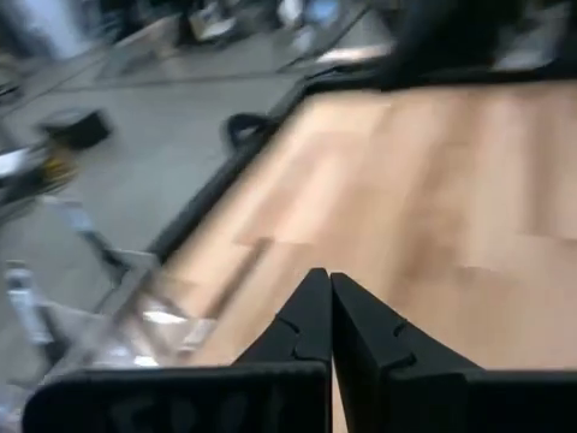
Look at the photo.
Q1. farther from camera: point 408,356 or point 161,318?
A1. point 161,318

Q2. Need depth of point 469,244 from the camera. No need to be exact.
A2. 32 centimetres

Q3. how far is point 134,58 from point 408,356 in real life
No need to be exact.
A3. 520 centimetres

Q4. From this vantage point, how far off is point 33,267? No need to be exact.
A4. 193 centimetres

Q5. Depth to point 411,368, please. No need to be exact.
A5. 6 centimetres

Q6. how far away is point 366,118 from the camera in this shot
No need to be exact.
A6. 53 centimetres

